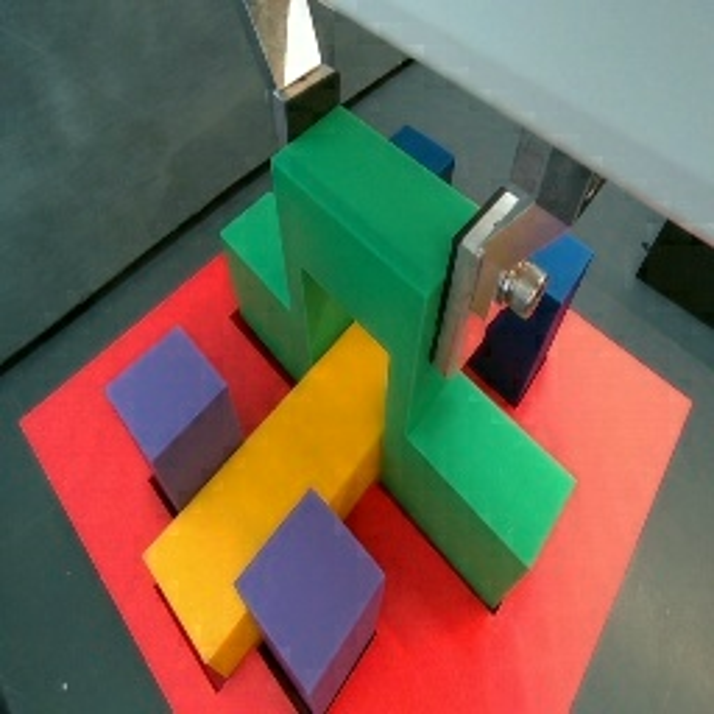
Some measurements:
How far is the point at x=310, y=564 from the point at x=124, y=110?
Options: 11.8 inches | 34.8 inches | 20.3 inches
11.8 inches
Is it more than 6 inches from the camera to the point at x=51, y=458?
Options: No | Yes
Yes
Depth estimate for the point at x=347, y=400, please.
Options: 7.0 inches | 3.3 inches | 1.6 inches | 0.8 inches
7.0 inches
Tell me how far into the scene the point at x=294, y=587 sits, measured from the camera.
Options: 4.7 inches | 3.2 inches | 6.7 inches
4.7 inches
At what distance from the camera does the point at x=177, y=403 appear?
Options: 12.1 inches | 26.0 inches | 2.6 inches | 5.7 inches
5.7 inches
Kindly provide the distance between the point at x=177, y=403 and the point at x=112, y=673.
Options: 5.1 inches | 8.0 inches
5.1 inches
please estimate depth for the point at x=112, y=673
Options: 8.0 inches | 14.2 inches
8.0 inches
